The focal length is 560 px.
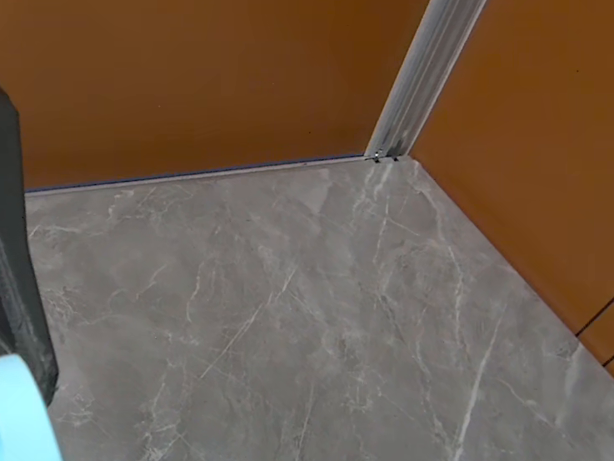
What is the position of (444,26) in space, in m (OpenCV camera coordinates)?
(0.152, -0.236, 0.840)

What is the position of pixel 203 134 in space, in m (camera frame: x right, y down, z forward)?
(-0.139, -0.122, 0.775)

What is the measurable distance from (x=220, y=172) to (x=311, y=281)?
195 mm

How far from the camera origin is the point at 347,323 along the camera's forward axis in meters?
0.636

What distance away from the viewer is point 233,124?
0.789 meters

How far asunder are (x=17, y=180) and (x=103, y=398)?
1.292ft

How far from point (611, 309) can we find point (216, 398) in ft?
1.411

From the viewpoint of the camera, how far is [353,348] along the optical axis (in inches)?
24.23

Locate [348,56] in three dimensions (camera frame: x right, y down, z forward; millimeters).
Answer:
(41, -208, 815)

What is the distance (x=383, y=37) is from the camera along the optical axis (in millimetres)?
824

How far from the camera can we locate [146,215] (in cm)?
66.5

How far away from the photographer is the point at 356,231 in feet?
2.471

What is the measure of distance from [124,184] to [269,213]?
0.184 metres

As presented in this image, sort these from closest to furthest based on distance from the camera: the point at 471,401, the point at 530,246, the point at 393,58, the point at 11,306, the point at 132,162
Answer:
the point at 11,306 < the point at 471,401 < the point at 132,162 < the point at 530,246 < the point at 393,58

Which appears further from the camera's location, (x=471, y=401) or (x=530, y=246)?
(x=530, y=246)

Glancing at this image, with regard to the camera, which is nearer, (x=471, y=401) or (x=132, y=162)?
(x=471, y=401)

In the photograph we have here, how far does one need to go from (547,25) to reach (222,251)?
41.5 centimetres

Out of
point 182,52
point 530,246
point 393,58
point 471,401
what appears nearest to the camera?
point 471,401

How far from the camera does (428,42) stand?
0.851 meters

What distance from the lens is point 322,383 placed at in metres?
0.570

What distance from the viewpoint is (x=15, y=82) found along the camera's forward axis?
0.594 m

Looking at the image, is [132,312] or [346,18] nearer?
[132,312]

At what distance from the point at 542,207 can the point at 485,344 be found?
18.5 centimetres
